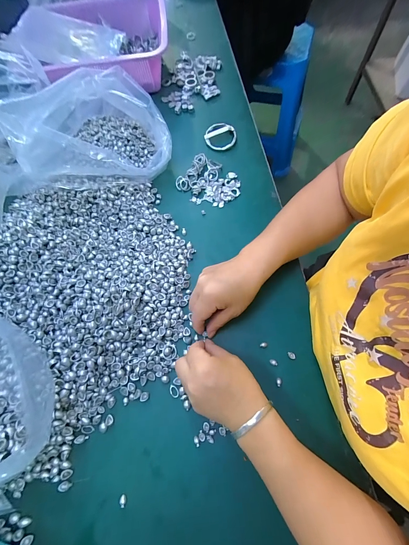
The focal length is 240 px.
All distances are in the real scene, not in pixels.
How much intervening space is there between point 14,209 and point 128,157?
0.20 meters

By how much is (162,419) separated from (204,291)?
0.17 metres

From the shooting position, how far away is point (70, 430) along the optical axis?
0.960 ft

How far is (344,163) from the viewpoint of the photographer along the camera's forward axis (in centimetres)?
32.4

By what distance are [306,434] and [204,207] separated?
1.205 feet

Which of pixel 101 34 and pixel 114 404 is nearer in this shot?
pixel 114 404

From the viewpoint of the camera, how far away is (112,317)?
0.34 meters

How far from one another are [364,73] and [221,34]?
1129 millimetres

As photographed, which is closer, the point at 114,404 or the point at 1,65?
the point at 114,404

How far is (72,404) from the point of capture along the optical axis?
300 millimetres

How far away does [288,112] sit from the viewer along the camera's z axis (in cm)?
112.2

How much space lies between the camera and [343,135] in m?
1.51

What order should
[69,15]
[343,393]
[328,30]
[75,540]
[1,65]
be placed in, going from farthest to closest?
[328,30]
[69,15]
[1,65]
[75,540]
[343,393]

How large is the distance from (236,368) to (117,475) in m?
0.20

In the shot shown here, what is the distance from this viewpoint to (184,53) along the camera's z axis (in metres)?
0.58

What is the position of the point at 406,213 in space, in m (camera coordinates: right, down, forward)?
(0.155, -0.043, 0.187)

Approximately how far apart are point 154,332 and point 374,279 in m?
0.27

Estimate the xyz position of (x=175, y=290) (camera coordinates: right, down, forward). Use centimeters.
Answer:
(-4.4, 3.1, 36.5)

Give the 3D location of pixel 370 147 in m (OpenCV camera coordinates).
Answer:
(0.174, -0.129, 0.264)

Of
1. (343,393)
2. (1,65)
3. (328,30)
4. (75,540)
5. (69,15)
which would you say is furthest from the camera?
(328,30)

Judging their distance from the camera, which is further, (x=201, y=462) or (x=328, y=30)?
(x=328, y=30)

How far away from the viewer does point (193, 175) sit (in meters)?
0.45

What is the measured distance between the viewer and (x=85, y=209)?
430mm
